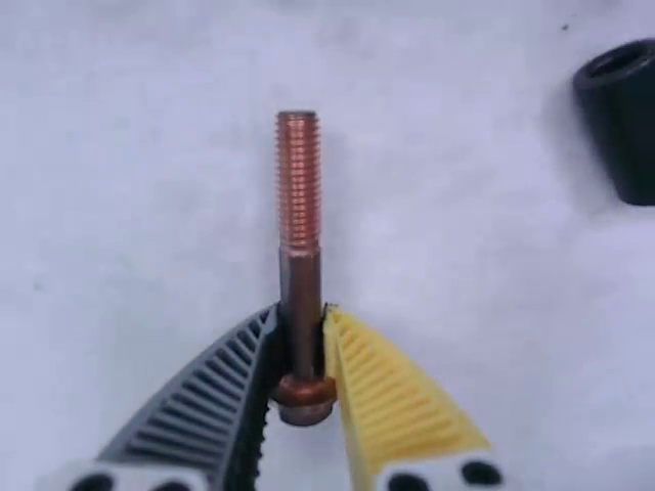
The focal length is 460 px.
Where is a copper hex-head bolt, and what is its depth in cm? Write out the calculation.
Position in the image: (303, 394)
Edges: (304, 425), (308, 112)
Span in pixels = √((308 − 304)² + (425 − 112)²) = 313 px
Real span ≈ 8.0 cm
Depth = focal length × real span / span in pixels = 460 × 8.0 / 313 = 11.8 cm
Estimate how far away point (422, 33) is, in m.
0.106
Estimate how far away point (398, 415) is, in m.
0.092
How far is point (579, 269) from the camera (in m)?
0.133
